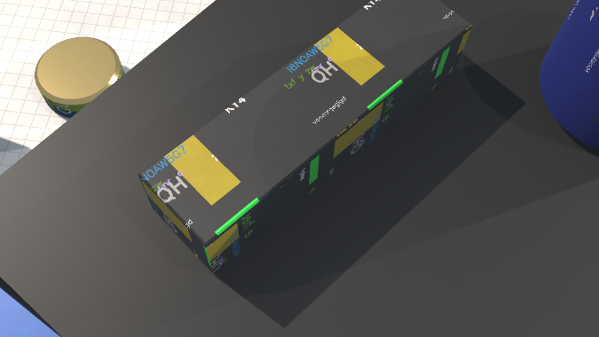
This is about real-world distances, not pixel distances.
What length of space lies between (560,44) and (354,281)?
0.156 meters

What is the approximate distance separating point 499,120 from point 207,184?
0.161m

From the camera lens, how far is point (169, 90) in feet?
1.161

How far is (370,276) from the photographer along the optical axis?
12.10 inches

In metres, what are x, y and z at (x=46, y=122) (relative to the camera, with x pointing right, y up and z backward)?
(-0.259, 0.047, -0.690)

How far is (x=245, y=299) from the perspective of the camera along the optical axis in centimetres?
30.1

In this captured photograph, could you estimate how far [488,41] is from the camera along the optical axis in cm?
37.3

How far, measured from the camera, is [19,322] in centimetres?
55.5

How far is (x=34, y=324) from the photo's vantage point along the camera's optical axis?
555 millimetres

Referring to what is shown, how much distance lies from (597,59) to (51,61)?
54.9 centimetres

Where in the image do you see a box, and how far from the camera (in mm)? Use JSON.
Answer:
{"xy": [303, 122], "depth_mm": 301}

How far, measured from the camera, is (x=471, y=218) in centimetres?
32.2

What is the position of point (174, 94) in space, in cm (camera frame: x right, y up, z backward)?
(-6.6, 3.9, -35.3)

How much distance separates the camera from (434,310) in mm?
300

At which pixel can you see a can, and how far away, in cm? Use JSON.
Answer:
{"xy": [76, 74], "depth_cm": 67.7}
